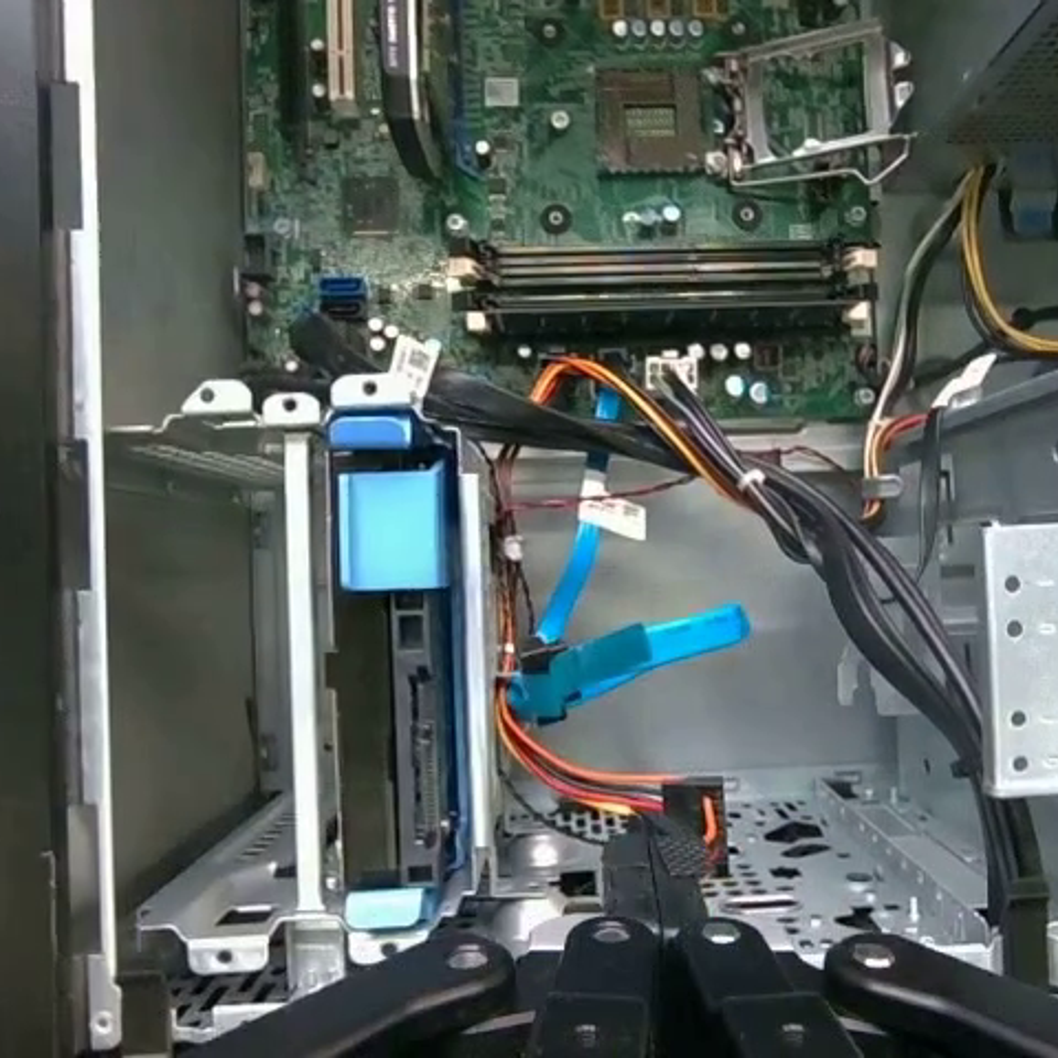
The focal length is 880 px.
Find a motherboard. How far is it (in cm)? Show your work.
Location: (494, 177)
Edges: (247, 210), (873, 210)
Apparent size = 873 - 247 = 626 px
Physical size ~ 24.3 cm
Depth = focal length * physical size / apparent size = 880 * 24.3 / 626 = 34.2 cm
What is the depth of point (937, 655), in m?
0.239
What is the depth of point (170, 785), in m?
0.252
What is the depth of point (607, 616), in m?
0.354
